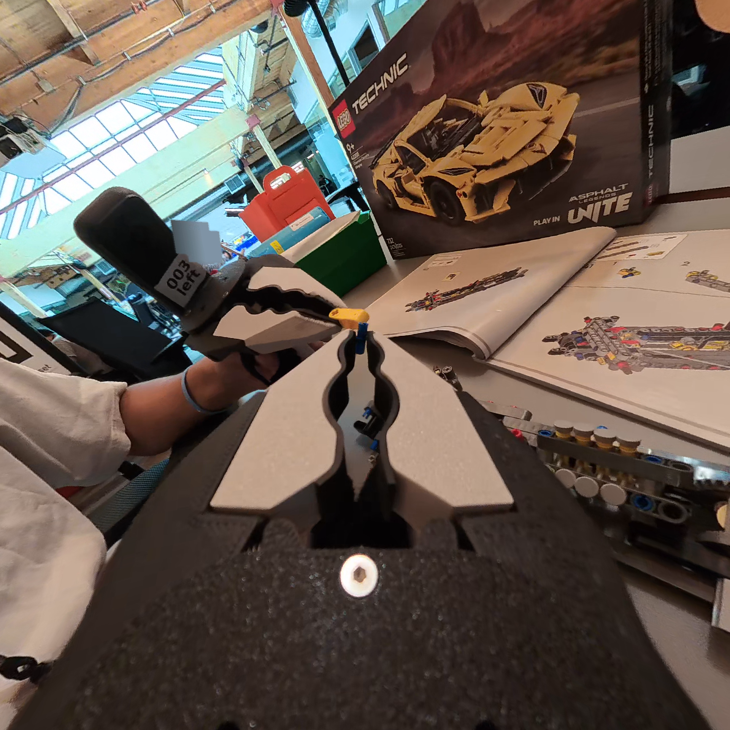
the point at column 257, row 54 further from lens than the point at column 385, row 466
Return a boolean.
True
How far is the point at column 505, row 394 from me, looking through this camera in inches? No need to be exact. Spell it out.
Nine inches.
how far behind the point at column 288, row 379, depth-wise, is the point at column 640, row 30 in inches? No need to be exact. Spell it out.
Five inches.
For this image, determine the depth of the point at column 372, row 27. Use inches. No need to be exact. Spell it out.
One hundred seventy-two inches.
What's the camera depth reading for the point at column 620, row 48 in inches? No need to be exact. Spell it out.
Nine inches.
